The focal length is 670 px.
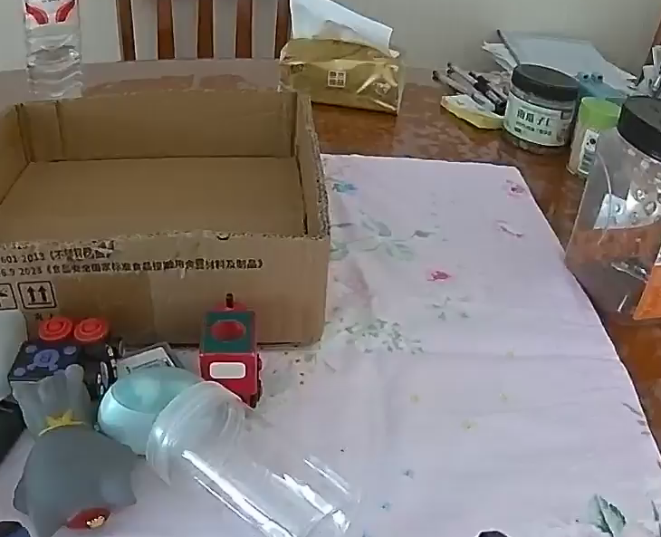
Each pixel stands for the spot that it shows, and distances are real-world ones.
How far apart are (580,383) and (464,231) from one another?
171 mm

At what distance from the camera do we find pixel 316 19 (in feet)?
2.267

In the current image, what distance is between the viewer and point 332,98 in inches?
28.12

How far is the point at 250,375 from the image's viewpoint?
330mm

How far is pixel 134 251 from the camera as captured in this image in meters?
0.343

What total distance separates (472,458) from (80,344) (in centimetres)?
21.4

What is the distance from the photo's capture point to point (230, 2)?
1352mm

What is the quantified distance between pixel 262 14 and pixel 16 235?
41.88 inches

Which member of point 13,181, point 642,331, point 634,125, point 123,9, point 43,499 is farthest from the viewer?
point 123,9

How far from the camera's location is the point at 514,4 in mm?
1460

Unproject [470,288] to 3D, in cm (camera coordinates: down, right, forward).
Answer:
(1.2, 9.7, 46.4)

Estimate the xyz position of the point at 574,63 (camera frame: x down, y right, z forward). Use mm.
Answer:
(-445, 520, 1326)

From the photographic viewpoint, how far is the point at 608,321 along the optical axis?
0.451 meters

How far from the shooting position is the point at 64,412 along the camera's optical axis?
11.19 inches

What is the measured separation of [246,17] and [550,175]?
0.932 m

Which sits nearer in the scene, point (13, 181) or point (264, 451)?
point (264, 451)

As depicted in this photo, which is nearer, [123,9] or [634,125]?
[634,125]

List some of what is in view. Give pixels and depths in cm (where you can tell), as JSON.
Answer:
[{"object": "tissue pack", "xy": [342, 71], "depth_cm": 69.6}, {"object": "clear jar", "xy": [253, 471]}, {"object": "teal lid", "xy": [139, 410], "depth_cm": 29.1}, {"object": "blue cube", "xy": [62, 357], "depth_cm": 32.1}, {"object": "red cube", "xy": [228, 353], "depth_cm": 32.2}, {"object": "water bottle", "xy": [51, 8]}]
